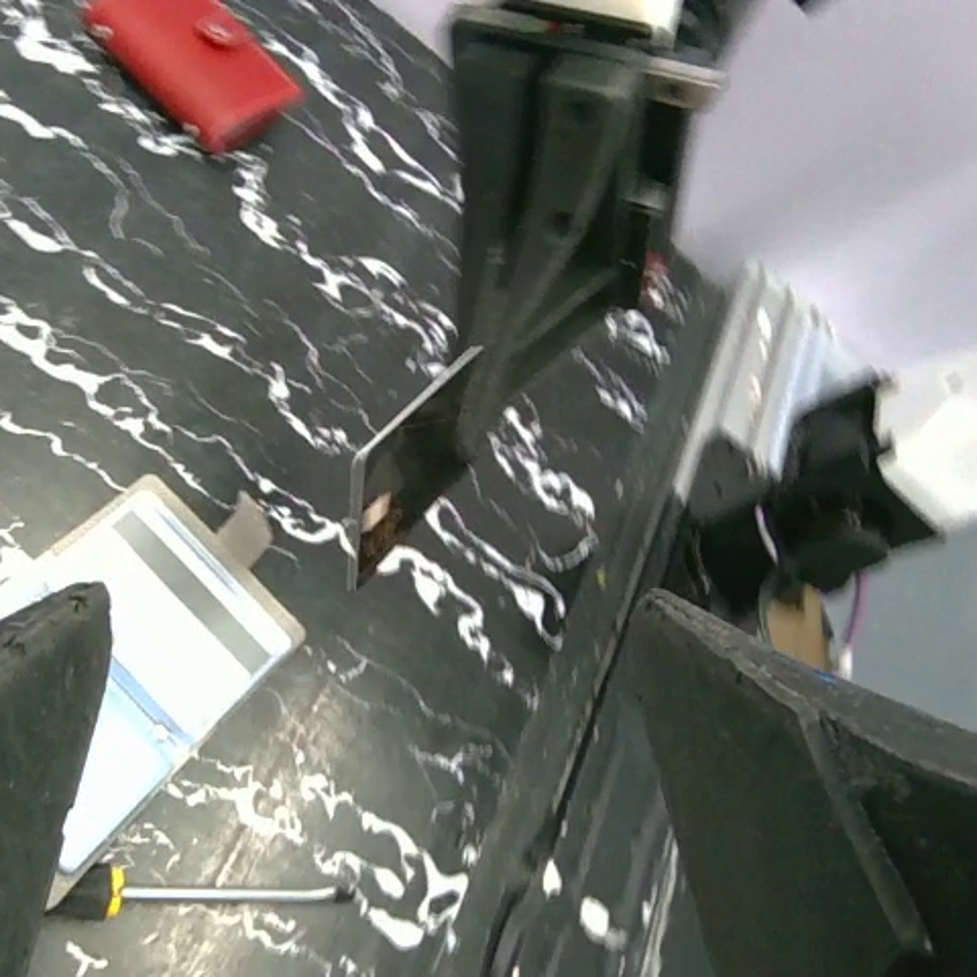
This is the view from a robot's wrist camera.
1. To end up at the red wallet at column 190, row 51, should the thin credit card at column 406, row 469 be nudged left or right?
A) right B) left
B
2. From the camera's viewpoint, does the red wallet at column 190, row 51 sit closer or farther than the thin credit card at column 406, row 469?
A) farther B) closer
A
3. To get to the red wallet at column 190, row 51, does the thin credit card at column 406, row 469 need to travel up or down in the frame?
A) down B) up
B
